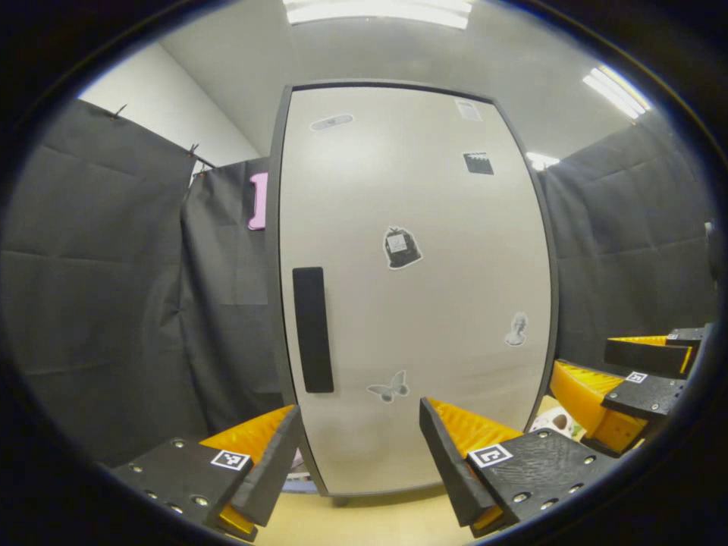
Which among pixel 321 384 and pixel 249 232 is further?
pixel 249 232

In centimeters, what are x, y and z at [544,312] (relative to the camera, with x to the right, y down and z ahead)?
(27.4, 6.6, 29.0)

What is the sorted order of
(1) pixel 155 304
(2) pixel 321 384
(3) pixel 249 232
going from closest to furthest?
(2) pixel 321 384 < (1) pixel 155 304 < (3) pixel 249 232

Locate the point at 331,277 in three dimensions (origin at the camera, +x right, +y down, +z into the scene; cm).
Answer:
(-3.7, 0.5, 27.9)

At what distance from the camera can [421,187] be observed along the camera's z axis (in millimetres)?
294

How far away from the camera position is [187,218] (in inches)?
37.81

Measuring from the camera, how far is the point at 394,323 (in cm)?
27.9

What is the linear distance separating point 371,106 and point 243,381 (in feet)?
3.71

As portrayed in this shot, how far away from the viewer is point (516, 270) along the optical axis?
29.2 cm

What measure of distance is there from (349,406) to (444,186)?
0.35 metres

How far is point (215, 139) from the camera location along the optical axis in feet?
5.38

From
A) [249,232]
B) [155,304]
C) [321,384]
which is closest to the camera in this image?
[321,384]

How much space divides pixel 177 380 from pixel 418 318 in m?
1.05

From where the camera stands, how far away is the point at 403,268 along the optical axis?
284 mm

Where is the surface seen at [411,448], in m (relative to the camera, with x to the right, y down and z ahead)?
(0.077, 0.300, 0.271)

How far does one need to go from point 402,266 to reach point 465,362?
0.549ft

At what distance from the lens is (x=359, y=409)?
27.0 cm

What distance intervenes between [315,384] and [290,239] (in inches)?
7.84

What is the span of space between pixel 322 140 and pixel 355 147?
1.92 inches

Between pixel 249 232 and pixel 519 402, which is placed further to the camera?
pixel 249 232

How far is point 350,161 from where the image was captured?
29.3cm

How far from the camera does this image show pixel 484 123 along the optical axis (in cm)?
31.8

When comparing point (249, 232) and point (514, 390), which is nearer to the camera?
point (514, 390)
